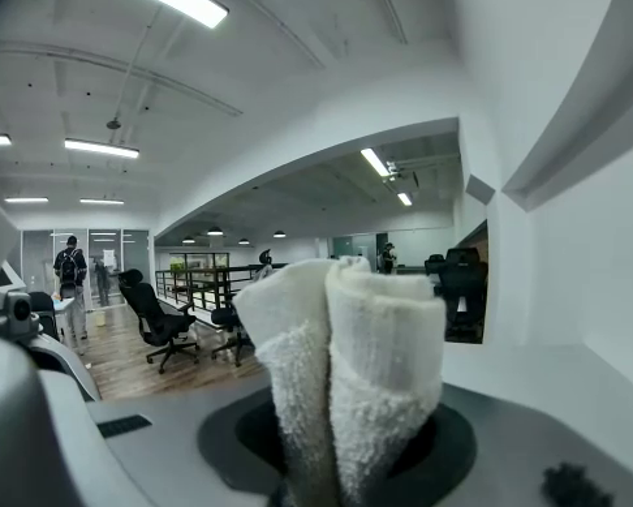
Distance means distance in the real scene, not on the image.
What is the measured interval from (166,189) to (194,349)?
4826 millimetres

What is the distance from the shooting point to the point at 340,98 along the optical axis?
69.32 inches

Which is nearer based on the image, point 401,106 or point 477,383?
point 477,383

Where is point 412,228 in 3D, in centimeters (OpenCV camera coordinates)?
(280.3, -77.0, 536.6)

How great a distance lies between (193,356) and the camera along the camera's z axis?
1965mm

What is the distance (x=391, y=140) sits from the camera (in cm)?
160.3

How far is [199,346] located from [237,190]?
227.5 centimetres

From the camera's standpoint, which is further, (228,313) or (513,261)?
(228,313)

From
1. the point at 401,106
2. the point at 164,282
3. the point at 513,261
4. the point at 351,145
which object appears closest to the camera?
the point at 513,261

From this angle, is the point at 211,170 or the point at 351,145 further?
the point at 211,170

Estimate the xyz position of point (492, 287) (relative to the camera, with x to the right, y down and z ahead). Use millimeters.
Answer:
(1236, 220, 1047)

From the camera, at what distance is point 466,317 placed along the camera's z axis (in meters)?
1.609

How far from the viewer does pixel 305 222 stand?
553.4 centimetres

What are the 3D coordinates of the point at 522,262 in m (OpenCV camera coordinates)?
(1.220, 0.028, 0.801)

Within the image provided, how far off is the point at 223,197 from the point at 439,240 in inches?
211.70

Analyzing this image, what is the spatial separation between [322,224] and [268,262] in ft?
11.027

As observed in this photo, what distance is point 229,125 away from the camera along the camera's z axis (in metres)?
2.967

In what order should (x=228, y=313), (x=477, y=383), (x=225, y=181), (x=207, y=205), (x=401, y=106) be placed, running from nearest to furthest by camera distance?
(x=477, y=383)
(x=401, y=106)
(x=228, y=313)
(x=225, y=181)
(x=207, y=205)

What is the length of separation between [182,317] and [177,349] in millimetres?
447

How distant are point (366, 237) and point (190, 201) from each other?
4.389 meters

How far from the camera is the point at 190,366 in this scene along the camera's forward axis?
5.898 feet

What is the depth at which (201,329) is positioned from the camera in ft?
10.187

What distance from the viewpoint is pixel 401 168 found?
347.8 cm
